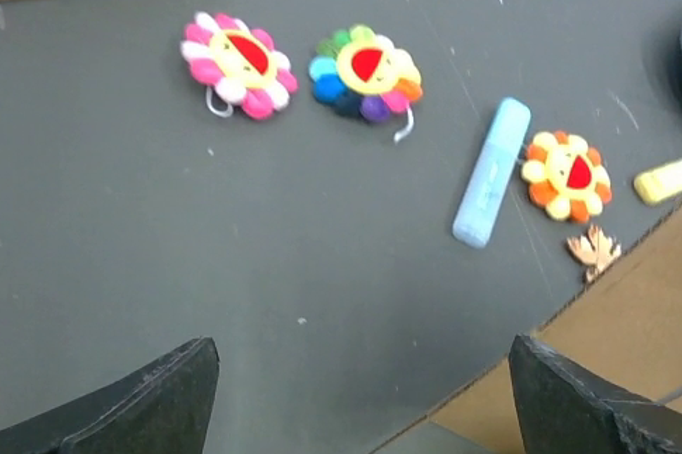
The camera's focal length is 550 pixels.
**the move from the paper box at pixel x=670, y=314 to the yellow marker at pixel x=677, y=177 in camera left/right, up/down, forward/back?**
13.7 cm right; 8.9 cm up; 22.9 cm forward.

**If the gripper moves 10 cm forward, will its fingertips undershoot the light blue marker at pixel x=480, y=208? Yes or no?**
Yes.

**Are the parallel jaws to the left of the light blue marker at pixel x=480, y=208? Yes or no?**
Yes.

